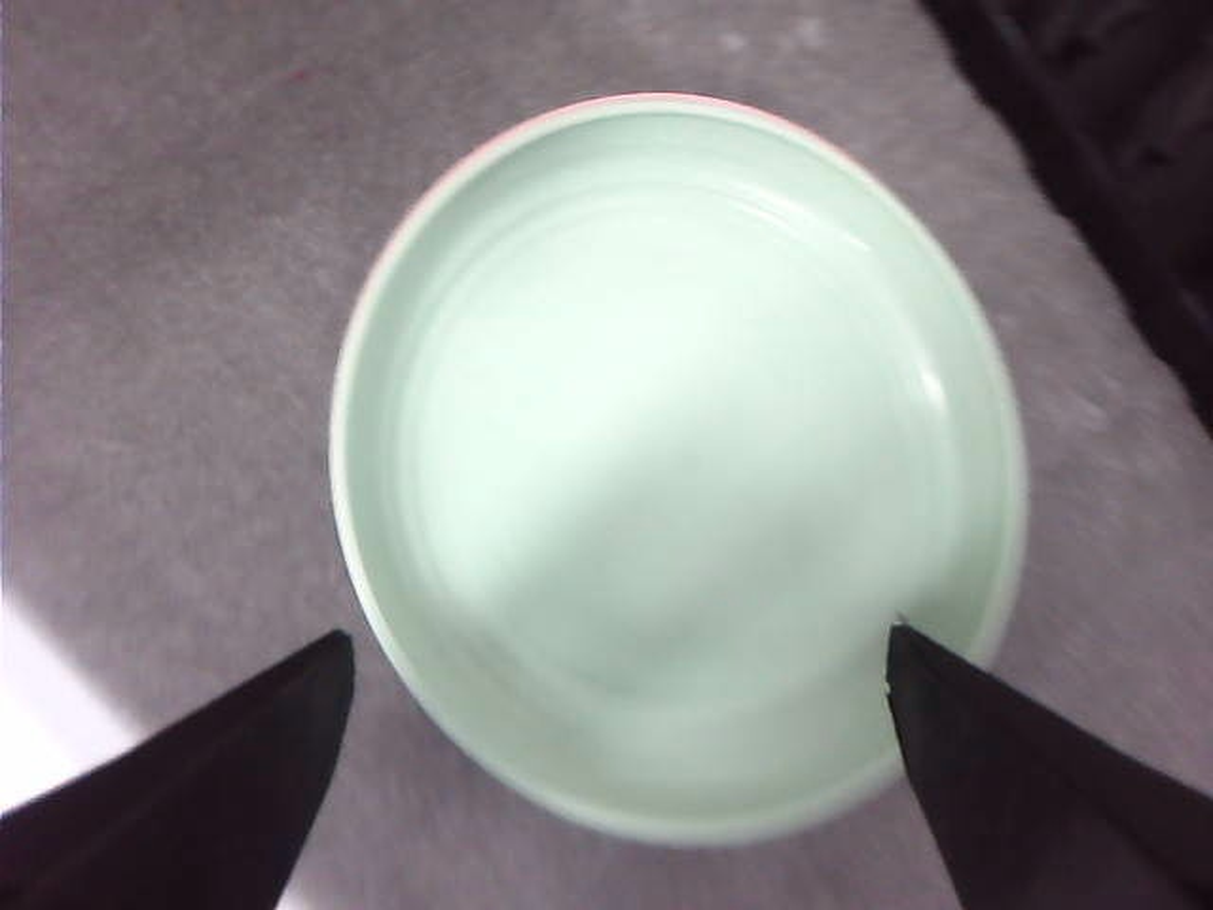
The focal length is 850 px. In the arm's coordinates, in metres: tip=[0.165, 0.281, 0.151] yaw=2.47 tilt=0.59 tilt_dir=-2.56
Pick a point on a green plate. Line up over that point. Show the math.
Green plate: at (681, 465)
Where the gripper would land: (530, 636)
Offset right in the image: about 0.046 m
Offset up in the image: about 0.052 m
Image right, in the arm's axes = (cos(yaw), sin(yaw)) = (cos(2.47), sin(2.47)) = (-0.783, 0.622)
Image up, in the arm's axes = (-sin(yaw), cos(yaw)) = (-0.622, -0.783)
Move = offset right * image right + offset up * image up = 0.046 * (-0.783, 0.622) + 0.052 * (-0.622, -0.783) = (-0.068, -0.012) m
Goal = tip + move = (0.165, 0.281) + (-0.068, -0.012) = (0.097, 0.269) m
Distance to move = sqrt((-0.068)^2 + (-0.012)^2) = 0.069 m
Lined up before moving (within 0.02 m)? 0.069 >= 0.02, so no
